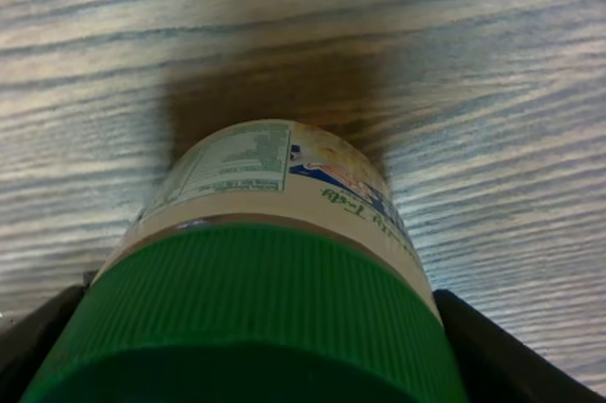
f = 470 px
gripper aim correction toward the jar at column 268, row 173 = 1 mm right, then 26 mm up
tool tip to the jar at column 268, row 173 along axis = 11 mm
